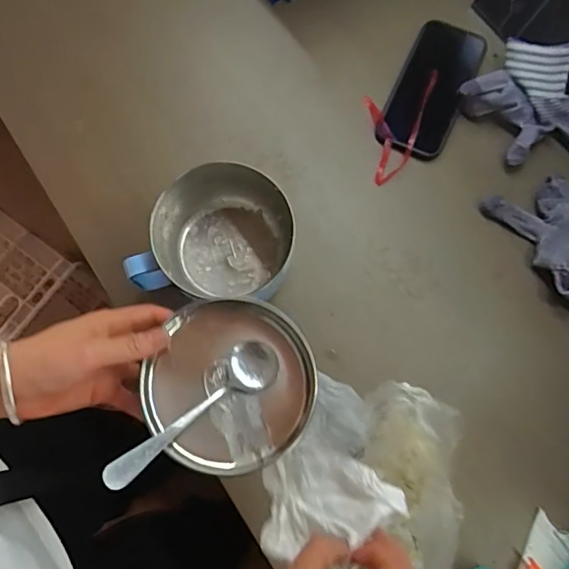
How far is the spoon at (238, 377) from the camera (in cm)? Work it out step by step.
Opposite edges: (115, 490), (270, 346)
Physical size across the line of sight ~ 15.8 cm
Size in pixels = sqrt((270 - 115)**2 + (490 - 346)**2) = 212 px
Focal length ~ 500 px
Distance from the camera = focal length * physical size / size in pixels = 500 * 15.8 / 212 = 37.3 cm
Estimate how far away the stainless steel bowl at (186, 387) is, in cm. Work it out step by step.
Opposite edges: (139, 385), (317, 385)
Physical size across the line of sight ~ 14.1 cm
Size in pixels = 317 - 139 = 178 px
Distance from the camera = focal length * physical size / size in pixels = 500 * 14.1 / 178 = 39.6 cm
